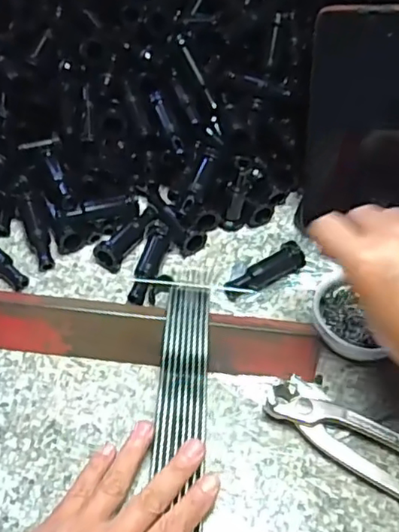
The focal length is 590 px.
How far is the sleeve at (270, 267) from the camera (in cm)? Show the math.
Edges: (229, 298), (301, 250)
Actual size ≈ 6.8 cm
Apparent size = sqrt((301 - 229)^2 + (298 - 250)^2) = 87 px
Distance = focal length * actual size / apparent size = 590 * 6.8 / 87 = 46.1 cm
